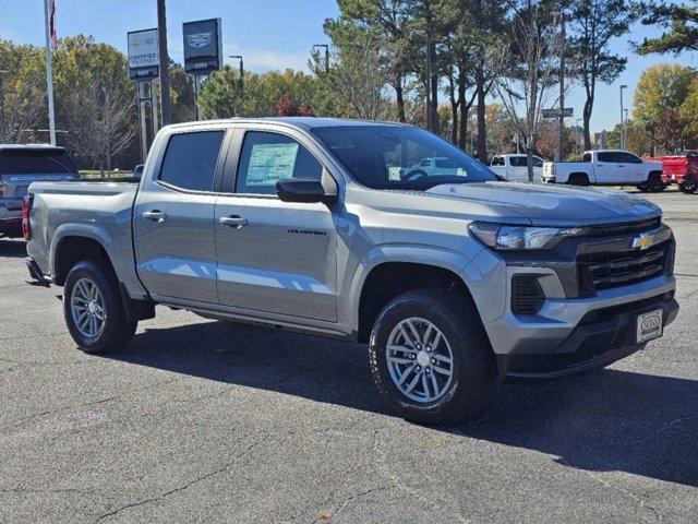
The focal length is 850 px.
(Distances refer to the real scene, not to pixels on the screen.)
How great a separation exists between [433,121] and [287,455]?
135 feet

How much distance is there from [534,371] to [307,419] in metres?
1.45

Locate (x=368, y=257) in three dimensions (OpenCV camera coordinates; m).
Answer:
(0.12, -0.03, 5.12)

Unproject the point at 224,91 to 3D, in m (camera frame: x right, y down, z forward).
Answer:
(-8.21, -11.22, 55.84)

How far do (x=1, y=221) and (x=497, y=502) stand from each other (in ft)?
41.5

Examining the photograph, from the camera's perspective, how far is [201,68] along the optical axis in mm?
39125

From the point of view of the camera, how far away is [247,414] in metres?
5.35

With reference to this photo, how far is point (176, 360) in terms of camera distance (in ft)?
22.7

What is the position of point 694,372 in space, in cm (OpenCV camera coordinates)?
(247, 79, 609)

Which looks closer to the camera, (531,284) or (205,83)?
(531,284)

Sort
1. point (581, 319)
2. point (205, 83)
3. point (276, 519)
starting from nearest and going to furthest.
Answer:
point (276, 519) < point (581, 319) < point (205, 83)

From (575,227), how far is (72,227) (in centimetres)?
433

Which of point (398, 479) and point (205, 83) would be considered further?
point (205, 83)

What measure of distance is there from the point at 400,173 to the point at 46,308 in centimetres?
554

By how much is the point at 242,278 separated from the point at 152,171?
1466 millimetres

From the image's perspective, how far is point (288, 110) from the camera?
4794cm

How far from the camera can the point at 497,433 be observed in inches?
192

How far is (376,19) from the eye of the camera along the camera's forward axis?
161ft

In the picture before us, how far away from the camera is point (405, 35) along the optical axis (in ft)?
159

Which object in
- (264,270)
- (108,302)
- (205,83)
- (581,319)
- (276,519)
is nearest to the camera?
(276,519)

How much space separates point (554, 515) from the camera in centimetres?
374

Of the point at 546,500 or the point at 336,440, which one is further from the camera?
the point at 336,440

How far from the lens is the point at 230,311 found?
239 inches
